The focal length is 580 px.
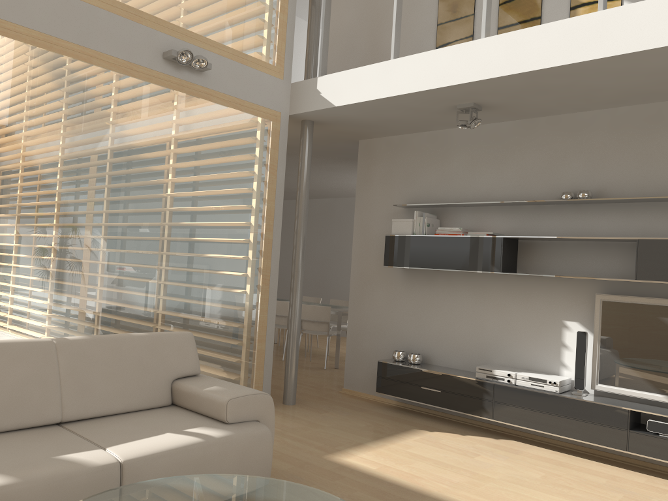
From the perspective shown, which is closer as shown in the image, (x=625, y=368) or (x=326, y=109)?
(x=625, y=368)

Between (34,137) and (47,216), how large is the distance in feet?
1.67

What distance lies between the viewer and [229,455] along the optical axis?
296 centimetres

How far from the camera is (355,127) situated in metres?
5.68

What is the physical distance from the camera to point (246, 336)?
5071 mm

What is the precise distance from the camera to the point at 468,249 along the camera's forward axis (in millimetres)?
4955

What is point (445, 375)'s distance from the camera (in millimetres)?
5016

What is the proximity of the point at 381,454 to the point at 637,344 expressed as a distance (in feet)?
6.67

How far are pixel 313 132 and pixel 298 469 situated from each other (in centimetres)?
347

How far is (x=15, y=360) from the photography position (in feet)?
9.40

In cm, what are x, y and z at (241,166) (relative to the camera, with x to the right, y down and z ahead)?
(-80, -73, 497)

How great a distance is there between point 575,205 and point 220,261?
2941 millimetres

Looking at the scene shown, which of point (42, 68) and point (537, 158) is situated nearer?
point (42, 68)

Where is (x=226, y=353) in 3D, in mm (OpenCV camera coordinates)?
(-915, 876, 4901)

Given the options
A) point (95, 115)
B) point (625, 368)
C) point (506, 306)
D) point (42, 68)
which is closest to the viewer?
point (42, 68)

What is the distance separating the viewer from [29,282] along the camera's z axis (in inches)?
146

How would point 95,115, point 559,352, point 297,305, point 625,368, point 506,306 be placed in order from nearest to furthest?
point 95,115 < point 625,368 < point 559,352 < point 506,306 < point 297,305

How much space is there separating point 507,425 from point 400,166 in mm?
2637

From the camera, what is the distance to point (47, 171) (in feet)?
12.4

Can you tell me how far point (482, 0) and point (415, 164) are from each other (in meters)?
1.62

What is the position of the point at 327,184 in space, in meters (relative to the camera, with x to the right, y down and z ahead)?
(-0.12, -1.10, 9.74)

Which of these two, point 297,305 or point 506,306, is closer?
point 506,306

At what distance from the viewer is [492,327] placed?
16.7 ft
